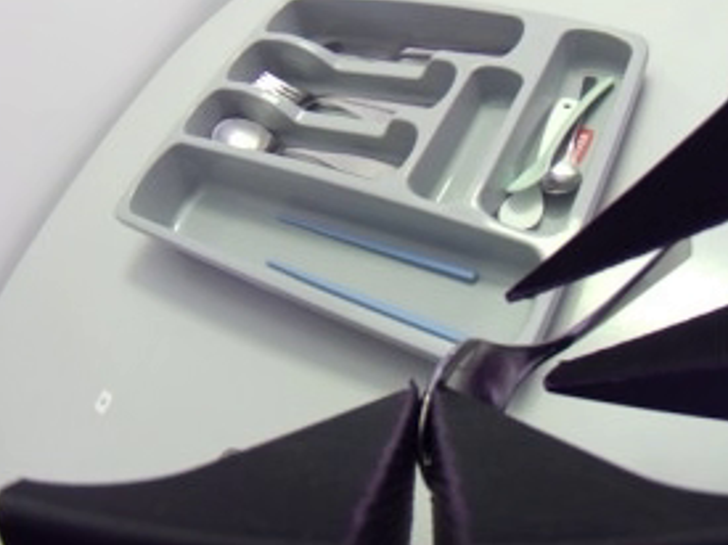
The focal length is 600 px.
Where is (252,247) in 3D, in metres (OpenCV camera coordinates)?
(-0.089, -0.019, 0.473)

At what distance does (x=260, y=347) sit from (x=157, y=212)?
169mm

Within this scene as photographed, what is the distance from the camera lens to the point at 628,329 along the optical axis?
0.327 metres

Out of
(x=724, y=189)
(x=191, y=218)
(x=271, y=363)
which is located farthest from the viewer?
(x=191, y=218)

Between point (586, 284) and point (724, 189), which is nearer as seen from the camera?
point (724, 189)

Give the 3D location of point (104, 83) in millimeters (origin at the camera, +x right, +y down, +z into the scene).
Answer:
(-322, -225, 661)

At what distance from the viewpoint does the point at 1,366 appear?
537 mm

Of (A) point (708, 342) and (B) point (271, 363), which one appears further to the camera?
(B) point (271, 363)

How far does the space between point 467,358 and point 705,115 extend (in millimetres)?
369

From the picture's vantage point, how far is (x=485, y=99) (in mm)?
436

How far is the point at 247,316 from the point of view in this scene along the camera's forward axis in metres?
0.442

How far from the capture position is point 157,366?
453mm

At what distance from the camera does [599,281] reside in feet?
1.136

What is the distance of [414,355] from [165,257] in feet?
0.839

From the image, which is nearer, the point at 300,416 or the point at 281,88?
the point at 300,416

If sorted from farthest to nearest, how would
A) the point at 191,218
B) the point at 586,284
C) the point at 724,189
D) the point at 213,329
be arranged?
the point at 191,218, the point at 213,329, the point at 586,284, the point at 724,189

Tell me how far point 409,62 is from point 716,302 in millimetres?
333

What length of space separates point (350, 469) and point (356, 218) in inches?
14.67

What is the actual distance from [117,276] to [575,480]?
532 millimetres

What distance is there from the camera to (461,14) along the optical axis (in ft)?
1.521

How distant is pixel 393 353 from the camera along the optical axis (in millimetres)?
381

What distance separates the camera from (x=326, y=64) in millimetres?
516

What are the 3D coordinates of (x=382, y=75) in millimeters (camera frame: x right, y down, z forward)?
(14, -166, 488)
